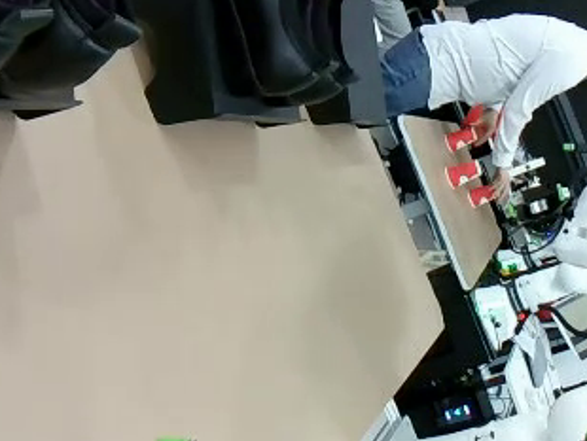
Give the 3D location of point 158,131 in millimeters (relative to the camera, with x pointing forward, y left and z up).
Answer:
(634, 128, 83)

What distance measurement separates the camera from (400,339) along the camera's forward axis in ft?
3.323

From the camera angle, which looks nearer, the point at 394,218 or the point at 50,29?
the point at 50,29

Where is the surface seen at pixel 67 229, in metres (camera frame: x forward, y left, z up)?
(0.477, 0.163, -0.005)

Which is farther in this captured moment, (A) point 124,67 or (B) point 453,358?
(B) point 453,358

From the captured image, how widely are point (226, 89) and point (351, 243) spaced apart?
1.304ft

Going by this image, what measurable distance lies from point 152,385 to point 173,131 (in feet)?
0.871

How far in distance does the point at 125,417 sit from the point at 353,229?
598 mm

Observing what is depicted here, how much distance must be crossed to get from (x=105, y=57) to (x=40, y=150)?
0.160 metres

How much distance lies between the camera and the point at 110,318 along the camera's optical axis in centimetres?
48.4

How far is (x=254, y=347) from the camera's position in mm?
643

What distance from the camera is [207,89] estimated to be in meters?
0.616

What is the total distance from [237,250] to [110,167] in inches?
7.13

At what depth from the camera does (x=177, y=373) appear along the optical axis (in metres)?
0.525

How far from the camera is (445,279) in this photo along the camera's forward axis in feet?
7.132

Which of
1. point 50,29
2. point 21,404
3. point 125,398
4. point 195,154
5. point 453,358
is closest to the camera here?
point 50,29

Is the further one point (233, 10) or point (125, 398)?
point (233, 10)

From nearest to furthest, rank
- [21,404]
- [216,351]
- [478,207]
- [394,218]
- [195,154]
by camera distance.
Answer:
[21,404] < [216,351] < [195,154] < [394,218] < [478,207]

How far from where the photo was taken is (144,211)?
0.571 meters

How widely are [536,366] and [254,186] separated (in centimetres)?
217.7

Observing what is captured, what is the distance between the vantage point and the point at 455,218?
7.503 ft

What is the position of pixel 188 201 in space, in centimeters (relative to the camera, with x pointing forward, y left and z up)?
(64.0, 9.9, 1.8)

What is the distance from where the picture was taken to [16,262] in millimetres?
423
